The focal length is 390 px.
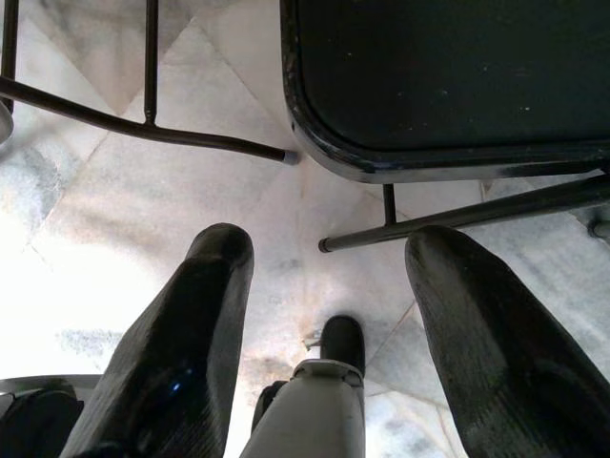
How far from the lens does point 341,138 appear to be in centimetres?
28.0

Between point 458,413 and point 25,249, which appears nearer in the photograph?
point 458,413

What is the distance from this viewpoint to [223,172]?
701 mm

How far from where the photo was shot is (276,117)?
0.697m

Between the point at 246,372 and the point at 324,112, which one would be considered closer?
the point at 324,112

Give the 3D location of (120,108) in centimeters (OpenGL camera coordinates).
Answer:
(-34.7, 22.2, -74.4)

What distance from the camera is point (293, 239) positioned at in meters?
0.671

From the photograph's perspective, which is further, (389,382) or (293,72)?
(389,382)

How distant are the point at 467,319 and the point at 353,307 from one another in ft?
1.968

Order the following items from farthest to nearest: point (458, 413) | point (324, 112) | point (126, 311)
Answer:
point (126, 311)
point (324, 112)
point (458, 413)

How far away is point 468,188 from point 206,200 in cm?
45.8

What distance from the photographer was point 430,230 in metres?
0.097

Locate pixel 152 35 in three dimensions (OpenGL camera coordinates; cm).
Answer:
(-23.3, 29.6, -60.7)

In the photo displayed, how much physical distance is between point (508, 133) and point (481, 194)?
40.8 centimetres

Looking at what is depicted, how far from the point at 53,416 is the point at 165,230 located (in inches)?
15.74

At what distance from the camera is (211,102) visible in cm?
71.8

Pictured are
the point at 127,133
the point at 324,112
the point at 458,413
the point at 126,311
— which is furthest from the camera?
the point at 126,311

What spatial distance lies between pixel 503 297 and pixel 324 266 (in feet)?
1.959

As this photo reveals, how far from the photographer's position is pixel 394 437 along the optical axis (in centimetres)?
62.2

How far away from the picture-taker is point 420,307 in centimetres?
9.8

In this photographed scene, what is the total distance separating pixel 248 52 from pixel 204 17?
11.6cm

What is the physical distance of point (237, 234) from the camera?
0.103 m

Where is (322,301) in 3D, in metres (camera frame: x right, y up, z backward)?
(0.037, -0.131, -0.655)
